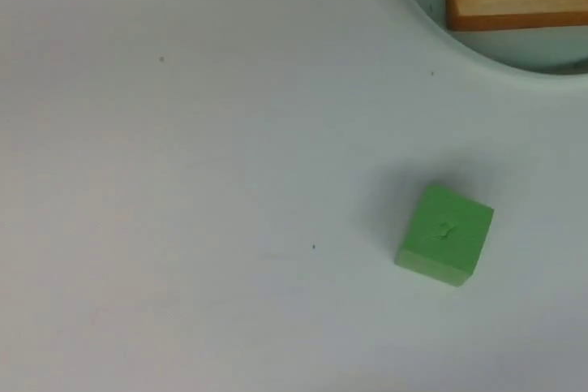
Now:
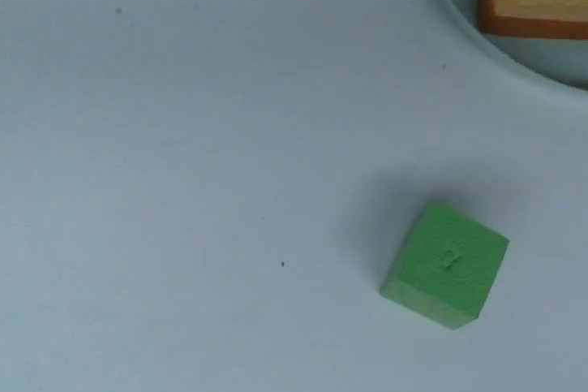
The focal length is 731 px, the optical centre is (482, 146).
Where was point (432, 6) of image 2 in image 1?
[413, 18]
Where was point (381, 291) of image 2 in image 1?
[395, 261]
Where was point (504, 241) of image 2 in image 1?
[490, 210]
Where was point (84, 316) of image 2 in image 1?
[151, 300]
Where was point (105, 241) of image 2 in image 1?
[161, 239]
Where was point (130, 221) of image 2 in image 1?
[180, 221]
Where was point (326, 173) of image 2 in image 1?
[336, 167]
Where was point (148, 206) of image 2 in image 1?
[193, 208]
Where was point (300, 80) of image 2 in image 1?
[307, 93]
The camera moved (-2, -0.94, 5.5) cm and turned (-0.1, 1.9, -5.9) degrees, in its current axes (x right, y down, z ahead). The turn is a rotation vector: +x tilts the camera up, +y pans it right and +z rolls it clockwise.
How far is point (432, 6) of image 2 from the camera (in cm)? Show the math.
Match in image 1: (413, 18)
Lens distortion: small
Without the rotation = (413, 18) rotated by (0.1, -1.9, 5.9) degrees = (402, 9)
Shift in x = 402 - 432 = -30 px
Pixels from centre = 402 - 482 = -80 px
Depth = (focal length · move right - pixels from centre · move ahead) / shift = (731 · (-2) - (-80) · 5.5) / (-30) = (-1462 - (-440)) / (-30) = -1022 / (-30) = 34.1 cm
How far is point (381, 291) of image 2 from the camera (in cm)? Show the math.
Match in image 1: (395, 261)
Lens distortion: small
Without the rotation = (395, 261) rotated by (0.1, -1.9, 5.9) degrees = (359, 249)
Shift in y = 249 - 291 = -42 px
Pixels from centre = 249 - 146 = 103 px
Depth = (focal length · move down - pixels from centre · move ahead) / shift = (731 · (-0.94) - 103 · 5.5) / (-42) = (-687.14 - 566.5) / (-42) = -1253.64 / (-42) = 29.8 cm
